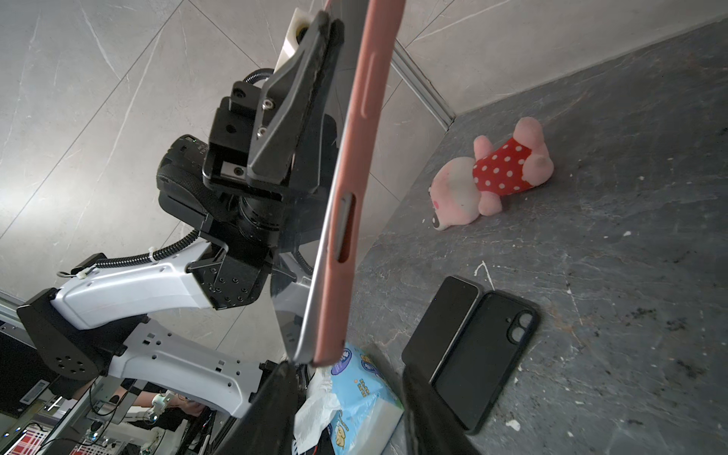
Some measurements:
Q1. If I'm looking through this camera, how far away is the pink phone case at (356, 150)?
(a) 8.0 centimeters (b) 14.2 centimeters
A1. (a)

Q2. If I'm looking through this camera, how far away is the spot at (509, 375)?
(a) 27.5 centimeters (b) 14.5 centimeters (c) 52.2 centimeters (d) 7.6 centimeters
A2. (a)

Q3. If I'm looking through this camera, how far away is the spot at (645, 418)?
(a) 19.1 centimeters (b) 9.8 centimeters
A3. (a)

Q4. If I'm looking through this camera, how far away is the spot at (430, 131)?
(a) 79.6 centimeters (b) 56.2 centimeters
A4. (a)

Q5. If I'm looking through this camera, how far away is the spot at (497, 221)?
(a) 40.7 centimeters (b) 25.1 centimeters
A5. (a)

Q6. If I'm looking through this camera, how far away is the spot at (100, 148)?
(a) 107.4 centimeters (b) 14.6 centimeters (c) 28.4 centimeters (d) 55.2 centimeters
A6. (d)

